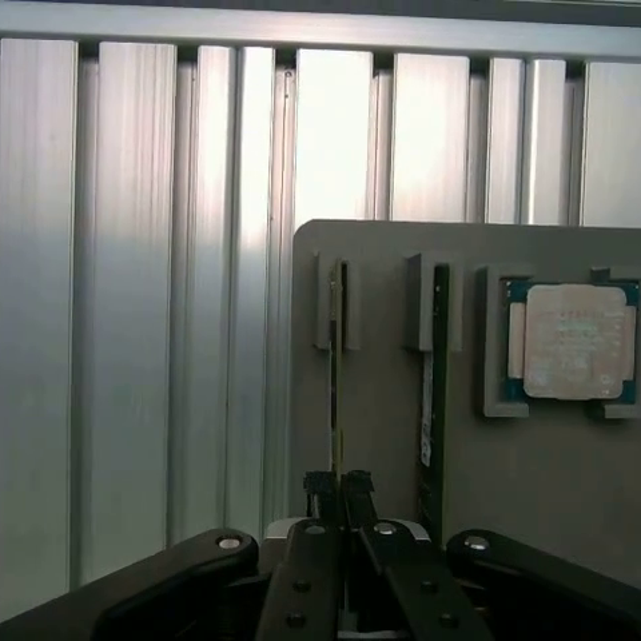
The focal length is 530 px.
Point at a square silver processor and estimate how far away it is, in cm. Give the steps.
Position in the image: (577, 359)
Endpoints: (578, 285), (578, 399)
Apparent span = 399 − 285 = 114 px
Real span ≈ 4.3 cm
Distance = focal length × real span / apparent span = 530 × 4.3 / 114 = 20.0 cm
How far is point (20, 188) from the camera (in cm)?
21.3
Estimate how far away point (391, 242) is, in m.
0.208
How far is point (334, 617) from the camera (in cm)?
7.6
